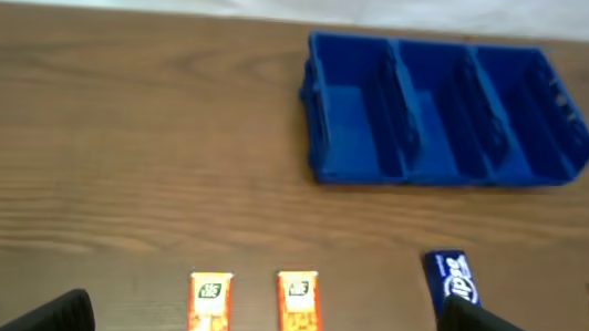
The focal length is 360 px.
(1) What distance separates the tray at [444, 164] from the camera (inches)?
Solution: 17.1 in, roughly.
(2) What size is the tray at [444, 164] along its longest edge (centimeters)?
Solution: I'd guess 30.0 cm.
